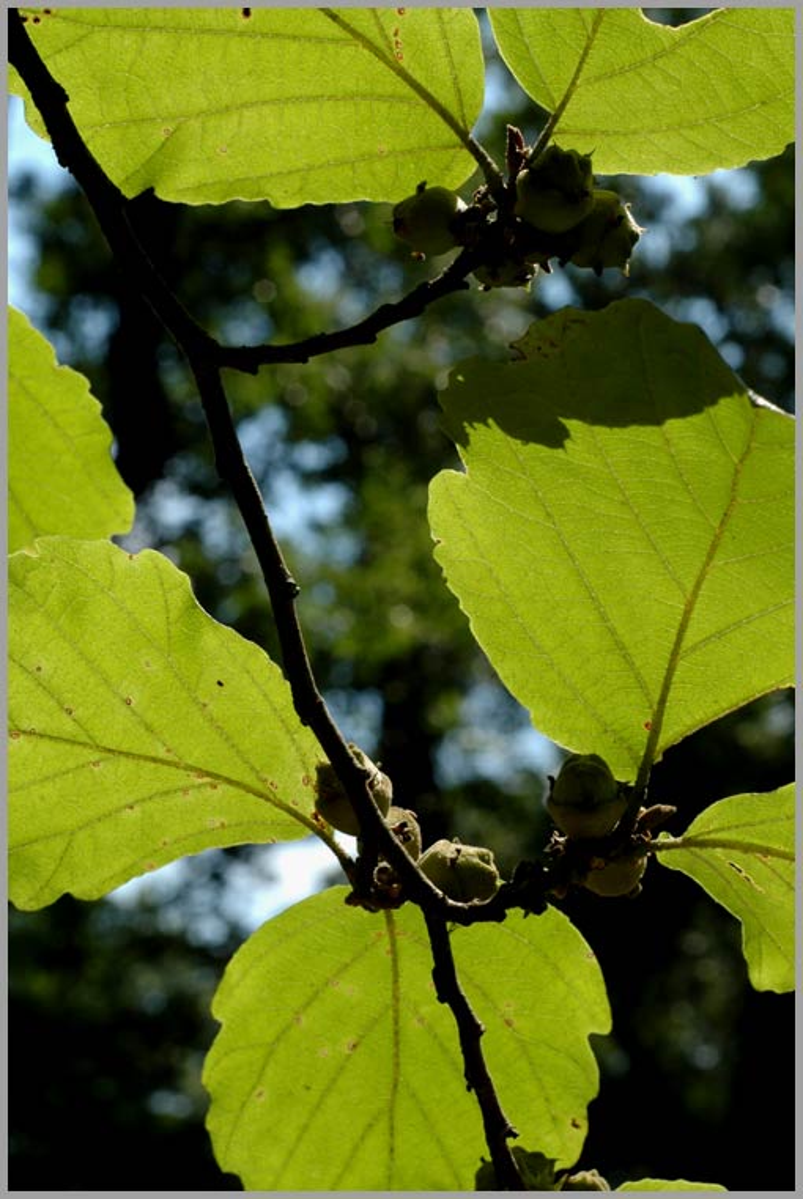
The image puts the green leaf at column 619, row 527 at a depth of 338 millimeters.
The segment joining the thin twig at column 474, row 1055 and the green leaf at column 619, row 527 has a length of 85 millimeters.
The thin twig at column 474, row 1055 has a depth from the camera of 335 millimeters.
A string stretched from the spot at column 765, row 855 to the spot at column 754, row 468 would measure 71 millimeters.
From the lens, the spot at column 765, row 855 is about 355 millimeters away.
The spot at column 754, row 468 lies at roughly 321 millimeters from the camera.
